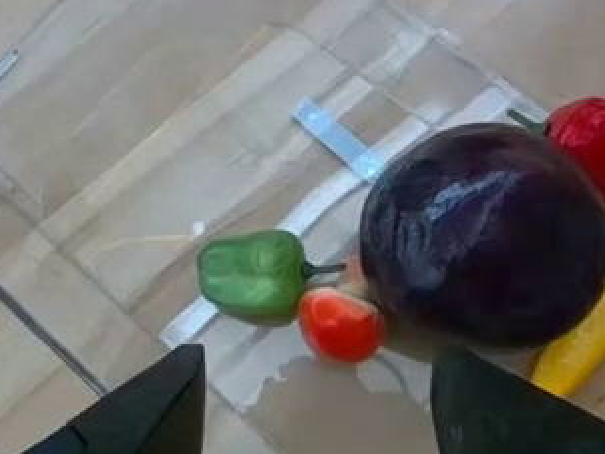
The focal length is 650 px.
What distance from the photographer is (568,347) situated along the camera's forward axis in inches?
7.84

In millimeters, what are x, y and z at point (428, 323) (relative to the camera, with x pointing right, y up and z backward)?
(33, -26, -171)

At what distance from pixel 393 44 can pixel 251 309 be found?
0.112 meters

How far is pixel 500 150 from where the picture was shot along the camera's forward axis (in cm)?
17.5

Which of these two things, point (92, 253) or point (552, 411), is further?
point (92, 253)

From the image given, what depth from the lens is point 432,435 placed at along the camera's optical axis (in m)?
0.204

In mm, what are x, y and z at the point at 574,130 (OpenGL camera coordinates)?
(82, 29, -204)

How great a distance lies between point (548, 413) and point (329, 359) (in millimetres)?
120

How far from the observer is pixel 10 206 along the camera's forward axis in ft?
0.746

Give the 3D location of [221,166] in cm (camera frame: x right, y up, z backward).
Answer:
(-2.9, 2.1, -23.0)

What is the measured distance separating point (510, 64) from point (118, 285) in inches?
6.29

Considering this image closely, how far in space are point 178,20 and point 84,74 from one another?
1.61 inches

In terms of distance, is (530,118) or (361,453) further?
(530,118)

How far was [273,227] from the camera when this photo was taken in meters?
0.223

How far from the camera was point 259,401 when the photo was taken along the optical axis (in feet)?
0.680

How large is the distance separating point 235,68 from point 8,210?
3.83 inches

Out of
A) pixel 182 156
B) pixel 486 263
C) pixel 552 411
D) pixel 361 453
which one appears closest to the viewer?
pixel 552 411

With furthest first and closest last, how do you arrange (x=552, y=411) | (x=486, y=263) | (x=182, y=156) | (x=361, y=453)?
(x=182, y=156) → (x=361, y=453) → (x=486, y=263) → (x=552, y=411)

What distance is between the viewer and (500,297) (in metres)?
0.164

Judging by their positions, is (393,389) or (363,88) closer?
(393,389)

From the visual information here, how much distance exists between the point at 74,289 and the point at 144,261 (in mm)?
26

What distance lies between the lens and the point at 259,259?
7.87 inches

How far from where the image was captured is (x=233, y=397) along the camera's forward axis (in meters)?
0.208
